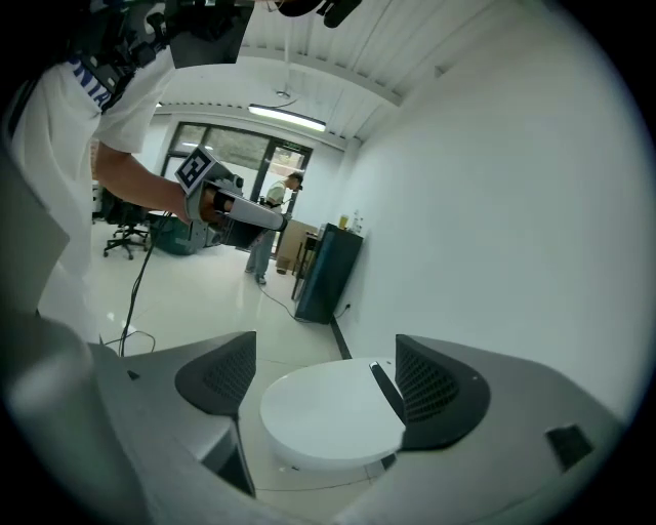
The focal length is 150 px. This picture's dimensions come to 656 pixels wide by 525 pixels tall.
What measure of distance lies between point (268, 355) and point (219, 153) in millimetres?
4007

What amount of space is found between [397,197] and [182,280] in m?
2.36

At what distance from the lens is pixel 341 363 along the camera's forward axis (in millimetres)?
601

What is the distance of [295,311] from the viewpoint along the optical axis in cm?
162.5

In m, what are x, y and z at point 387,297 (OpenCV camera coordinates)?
(0.440, 0.252, 0.984)

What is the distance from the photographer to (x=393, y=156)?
4.467 ft

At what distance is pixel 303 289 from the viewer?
5.159ft

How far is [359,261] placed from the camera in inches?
59.55

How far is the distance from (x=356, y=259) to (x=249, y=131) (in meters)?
3.61

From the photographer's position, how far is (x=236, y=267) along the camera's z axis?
2342 millimetres

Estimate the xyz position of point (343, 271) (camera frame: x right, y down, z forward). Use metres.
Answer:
(0.217, 0.109, 1.580)

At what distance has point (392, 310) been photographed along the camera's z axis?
0.92 m

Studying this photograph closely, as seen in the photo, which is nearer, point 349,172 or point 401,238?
point 401,238

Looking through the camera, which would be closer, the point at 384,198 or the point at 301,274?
the point at 384,198

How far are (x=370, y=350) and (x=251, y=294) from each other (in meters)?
1.44

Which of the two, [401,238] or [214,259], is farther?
[214,259]

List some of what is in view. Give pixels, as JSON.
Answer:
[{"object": "lid", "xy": [328, 412]}]

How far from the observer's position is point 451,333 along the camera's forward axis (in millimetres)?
506
